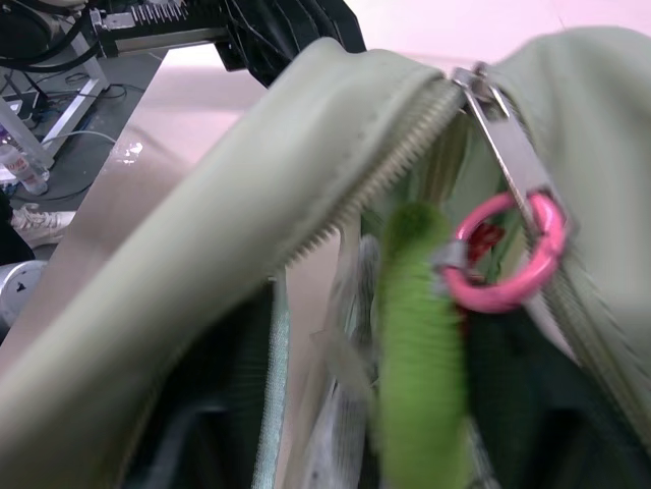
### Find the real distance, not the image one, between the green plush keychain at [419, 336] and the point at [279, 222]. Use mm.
36 millimetres.

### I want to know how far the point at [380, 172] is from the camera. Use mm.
67 millimetres.

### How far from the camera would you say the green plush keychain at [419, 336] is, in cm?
7.6 centimetres.

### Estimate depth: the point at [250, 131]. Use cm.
6.6 centimetres.

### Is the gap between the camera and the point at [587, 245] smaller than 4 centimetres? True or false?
False.

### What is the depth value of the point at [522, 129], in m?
0.074 metres.

